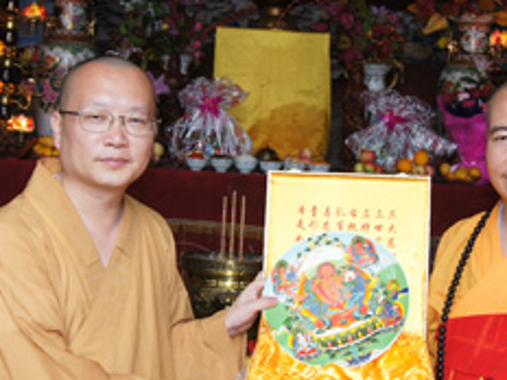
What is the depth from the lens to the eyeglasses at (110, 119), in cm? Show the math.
Edges: (58, 114), (157, 122)
Physical span across the line of sight ≈ 16.7 cm
Apparent span = sqrt((157 - 58)^2 + (122 - 114)^2) = 99 px
Focal length ≈ 980 px
Distance = focal length * physical span / apparent span = 980 * 16.7 / 99 = 165.3 cm
